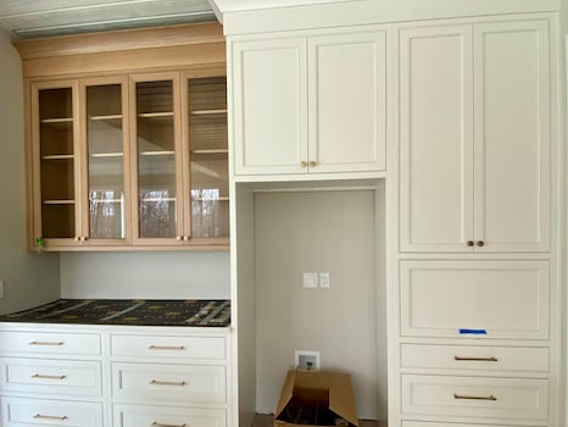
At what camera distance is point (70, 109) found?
2.31 metres

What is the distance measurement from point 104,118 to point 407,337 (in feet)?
8.00

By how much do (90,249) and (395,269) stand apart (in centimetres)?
206

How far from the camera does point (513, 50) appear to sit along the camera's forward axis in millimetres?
1567

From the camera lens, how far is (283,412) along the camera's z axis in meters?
1.82

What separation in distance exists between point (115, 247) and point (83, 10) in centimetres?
152

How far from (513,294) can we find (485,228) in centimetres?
37

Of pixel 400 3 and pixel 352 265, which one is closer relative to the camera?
pixel 400 3

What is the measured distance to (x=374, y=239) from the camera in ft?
6.91

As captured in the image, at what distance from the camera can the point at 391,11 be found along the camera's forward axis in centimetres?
165

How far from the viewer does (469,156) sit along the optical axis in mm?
1573

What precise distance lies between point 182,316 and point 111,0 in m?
1.99

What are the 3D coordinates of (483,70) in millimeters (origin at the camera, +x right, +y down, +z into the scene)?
(1012, -716, 1583)

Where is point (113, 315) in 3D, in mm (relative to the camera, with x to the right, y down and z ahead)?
(-1119, 682, 2048)

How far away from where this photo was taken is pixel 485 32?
1584 mm

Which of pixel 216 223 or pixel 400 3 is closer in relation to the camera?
pixel 400 3

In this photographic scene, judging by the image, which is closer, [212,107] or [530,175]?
[530,175]

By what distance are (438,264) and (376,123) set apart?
0.80m

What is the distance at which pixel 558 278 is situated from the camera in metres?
1.49

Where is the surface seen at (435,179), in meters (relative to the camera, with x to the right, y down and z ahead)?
(0.79, -0.17, 1.60)

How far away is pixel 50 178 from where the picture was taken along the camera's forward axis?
235cm
